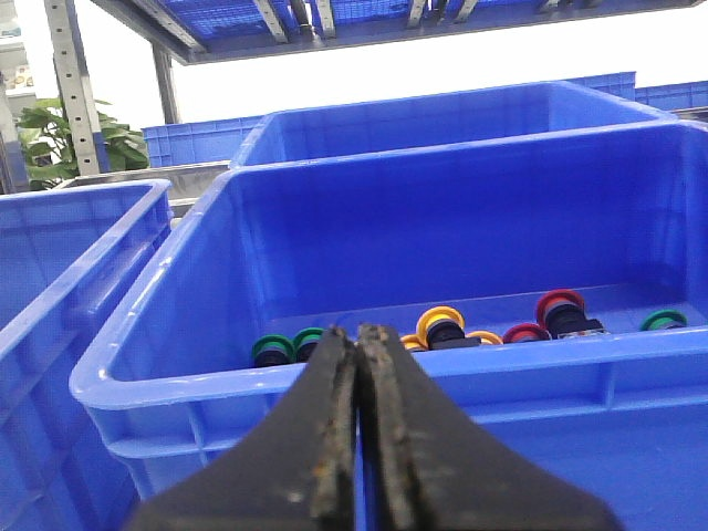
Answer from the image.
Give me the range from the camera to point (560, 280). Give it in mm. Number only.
539
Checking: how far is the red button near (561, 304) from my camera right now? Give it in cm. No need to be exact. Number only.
42
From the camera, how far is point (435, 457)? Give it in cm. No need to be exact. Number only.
7
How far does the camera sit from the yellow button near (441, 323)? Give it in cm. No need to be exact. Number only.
42
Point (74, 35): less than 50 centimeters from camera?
No
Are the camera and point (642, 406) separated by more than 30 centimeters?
No
